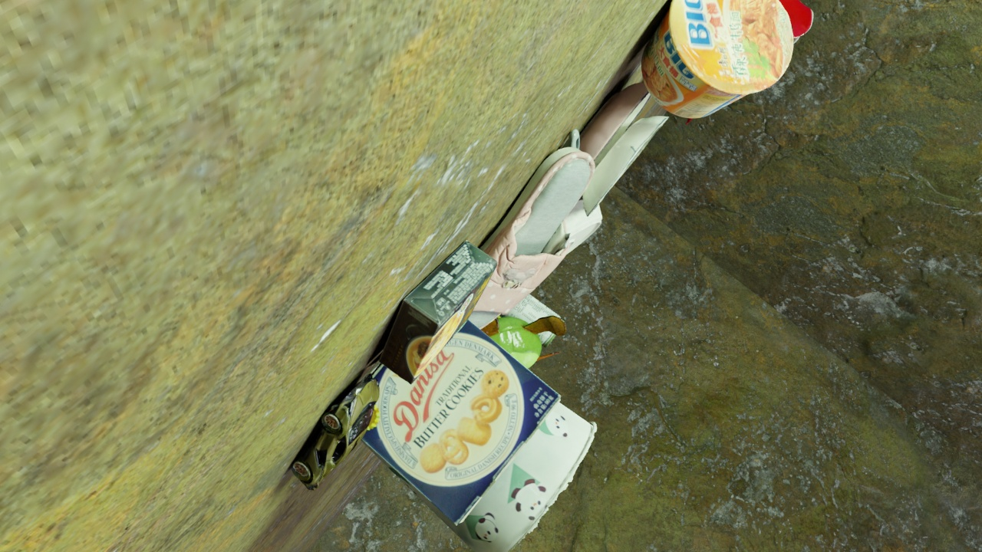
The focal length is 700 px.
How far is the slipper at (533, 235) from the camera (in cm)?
84.5
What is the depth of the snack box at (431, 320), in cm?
70.6
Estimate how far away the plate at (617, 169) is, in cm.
104.7
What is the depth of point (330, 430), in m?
0.712
